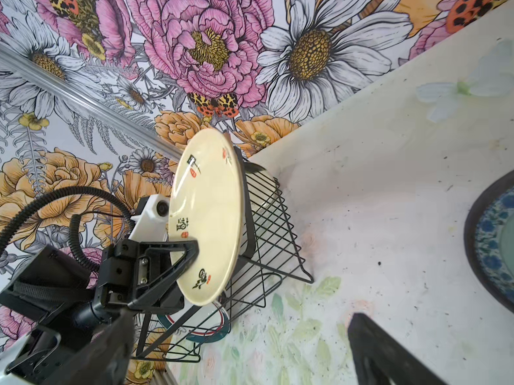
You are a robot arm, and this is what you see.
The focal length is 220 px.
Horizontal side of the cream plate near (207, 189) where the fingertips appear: right
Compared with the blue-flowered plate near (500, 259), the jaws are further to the left in the image.
